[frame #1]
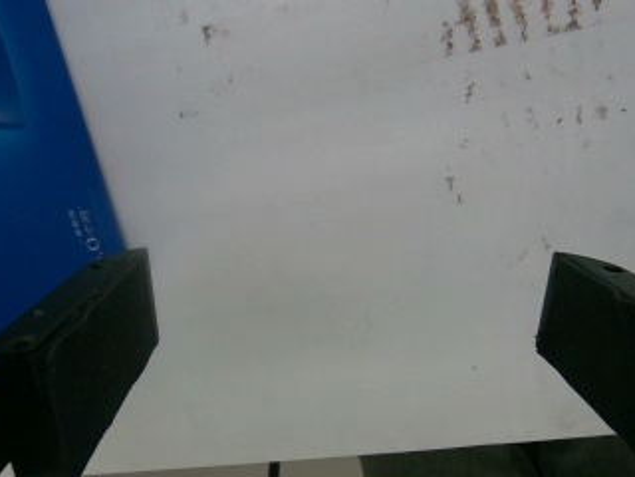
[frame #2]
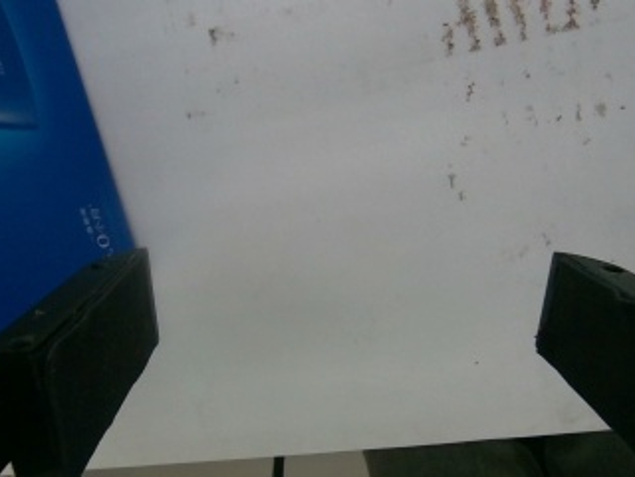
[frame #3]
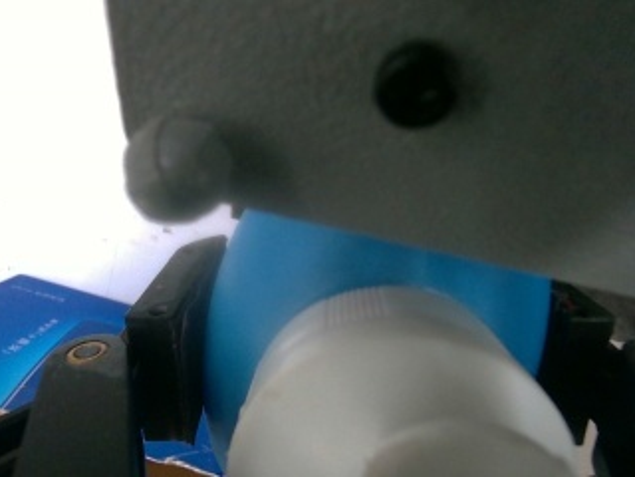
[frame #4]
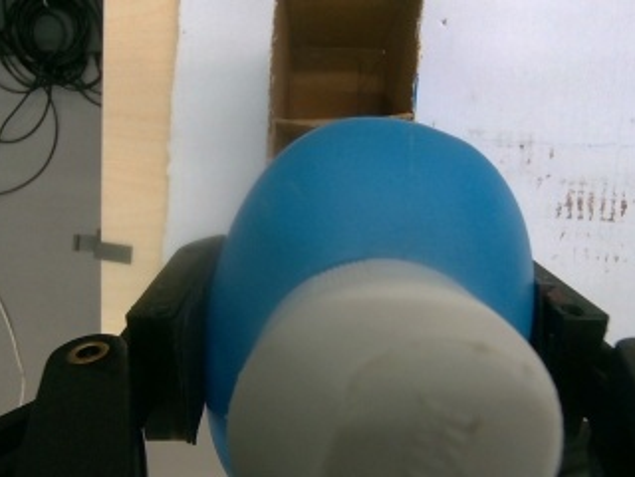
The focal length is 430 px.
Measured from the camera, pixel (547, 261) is 47 centimetres away.
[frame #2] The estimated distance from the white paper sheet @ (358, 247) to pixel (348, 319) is 4 centimetres.
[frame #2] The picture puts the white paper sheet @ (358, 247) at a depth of 24 centimetres.
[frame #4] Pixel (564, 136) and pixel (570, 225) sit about 9 centimetres from each other.
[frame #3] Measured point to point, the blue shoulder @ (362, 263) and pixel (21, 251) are 42 centimetres apart.
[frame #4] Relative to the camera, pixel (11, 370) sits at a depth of 122 centimetres.
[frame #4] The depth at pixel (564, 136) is 45 centimetres.
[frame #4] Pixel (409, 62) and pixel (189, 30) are 27 centimetres apart.
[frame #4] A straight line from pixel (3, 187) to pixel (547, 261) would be 133 centimetres long.
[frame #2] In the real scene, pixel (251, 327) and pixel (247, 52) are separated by 15 centimetres, point to point.
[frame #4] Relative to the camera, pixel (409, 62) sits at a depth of 31 centimetres.
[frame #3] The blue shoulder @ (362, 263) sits 7 centimetres from the camera.
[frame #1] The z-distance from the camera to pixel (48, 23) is 21 centimetres.
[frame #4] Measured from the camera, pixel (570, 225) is 46 centimetres away.
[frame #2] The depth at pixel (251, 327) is 26 centimetres.
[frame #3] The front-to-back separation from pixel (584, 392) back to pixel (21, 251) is 30 centimetres.
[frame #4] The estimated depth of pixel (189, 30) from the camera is 45 centimetres.
